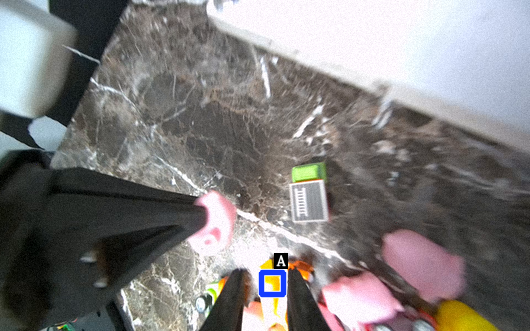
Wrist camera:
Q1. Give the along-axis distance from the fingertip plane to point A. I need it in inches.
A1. 1.5in

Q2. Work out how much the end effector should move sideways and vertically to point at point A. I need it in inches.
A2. 0.3in to the right and 2.5in down

